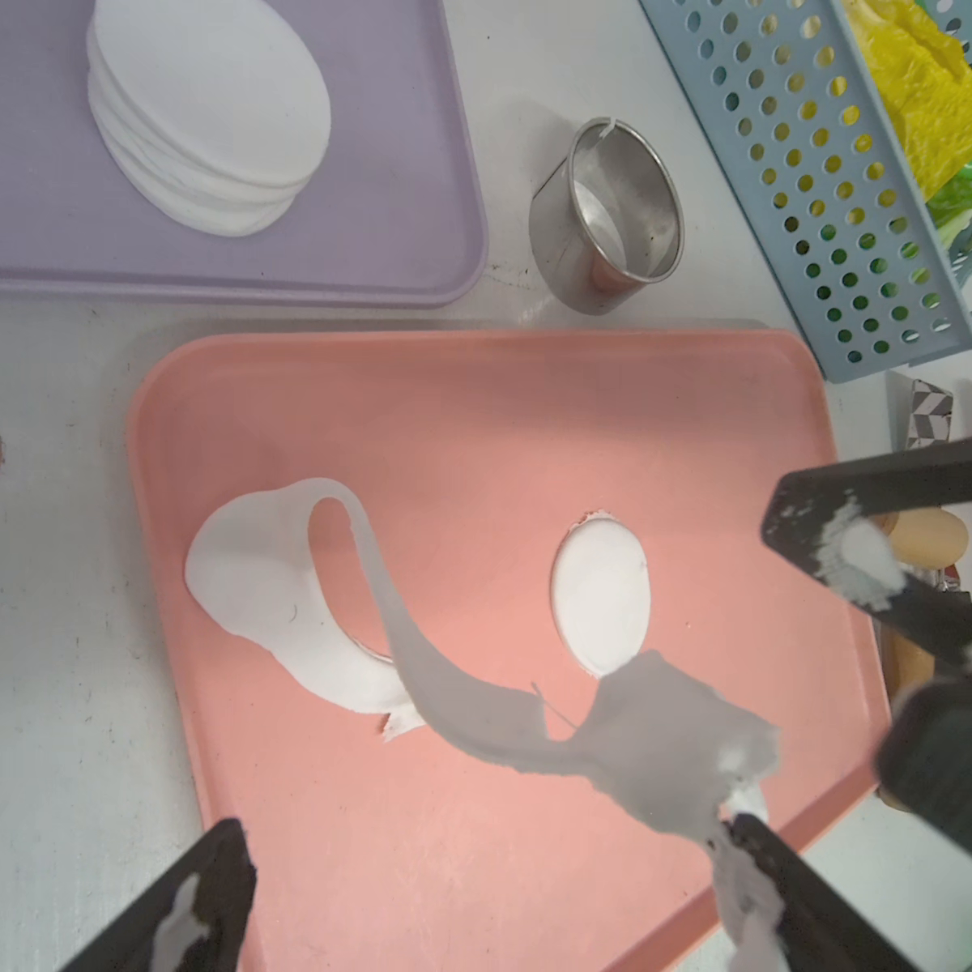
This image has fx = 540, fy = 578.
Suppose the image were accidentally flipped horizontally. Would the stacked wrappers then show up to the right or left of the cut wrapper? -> right
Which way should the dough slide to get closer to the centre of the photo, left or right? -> right
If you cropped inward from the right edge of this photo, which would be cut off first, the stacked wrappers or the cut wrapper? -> the cut wrapper
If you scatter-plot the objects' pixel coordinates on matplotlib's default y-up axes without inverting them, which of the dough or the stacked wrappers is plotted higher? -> the dough
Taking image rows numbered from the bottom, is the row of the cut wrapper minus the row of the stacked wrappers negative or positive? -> negative
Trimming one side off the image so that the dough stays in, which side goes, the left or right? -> right
